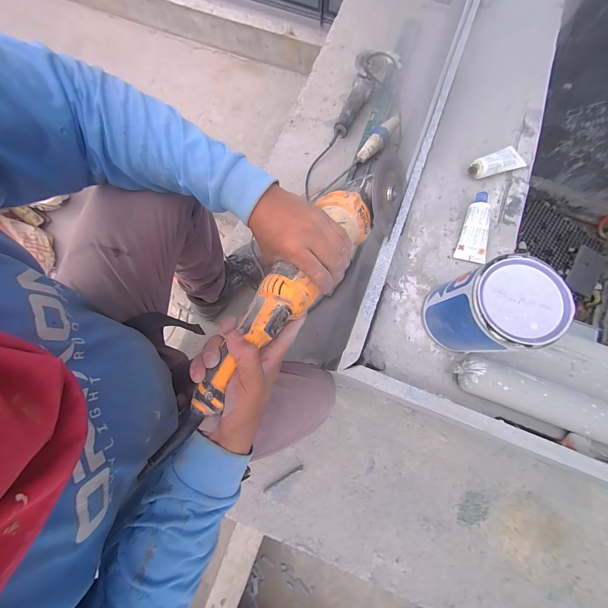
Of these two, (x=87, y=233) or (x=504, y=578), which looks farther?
(x=504, y=578)

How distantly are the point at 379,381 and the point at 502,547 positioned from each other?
29.40 inches

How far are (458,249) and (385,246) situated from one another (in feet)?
0.430

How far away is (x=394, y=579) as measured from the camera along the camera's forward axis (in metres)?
0.674

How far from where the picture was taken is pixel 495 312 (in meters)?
0.281

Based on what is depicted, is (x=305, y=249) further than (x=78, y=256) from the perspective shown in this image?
No

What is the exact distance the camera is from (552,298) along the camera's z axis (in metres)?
0.283

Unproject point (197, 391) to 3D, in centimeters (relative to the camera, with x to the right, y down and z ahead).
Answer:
(-9.9, 8.2, 25.4)

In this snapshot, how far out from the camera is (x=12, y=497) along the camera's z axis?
14.4 centimetres

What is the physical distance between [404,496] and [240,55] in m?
2.583

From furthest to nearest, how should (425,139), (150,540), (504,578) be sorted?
1. (504,578)
2. (425,139)
3. (150,540)

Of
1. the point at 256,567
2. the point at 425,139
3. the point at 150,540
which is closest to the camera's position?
the point at 150,540

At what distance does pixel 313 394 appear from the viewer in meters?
0.538

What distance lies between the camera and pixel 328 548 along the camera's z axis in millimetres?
689

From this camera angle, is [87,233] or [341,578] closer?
[87,233]

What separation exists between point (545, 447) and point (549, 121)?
5.473 feet

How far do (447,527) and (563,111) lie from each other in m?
1.736

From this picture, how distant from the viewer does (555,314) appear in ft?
0.914

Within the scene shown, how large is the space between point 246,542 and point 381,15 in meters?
2.233

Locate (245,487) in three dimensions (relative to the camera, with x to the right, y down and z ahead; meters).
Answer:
(-0.151, 0.476, 0.707)

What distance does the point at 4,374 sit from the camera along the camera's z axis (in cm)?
15.6

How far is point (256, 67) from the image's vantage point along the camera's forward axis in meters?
1.814

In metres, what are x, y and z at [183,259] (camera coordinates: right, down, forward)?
(-0.232, -0.086, 0.528)
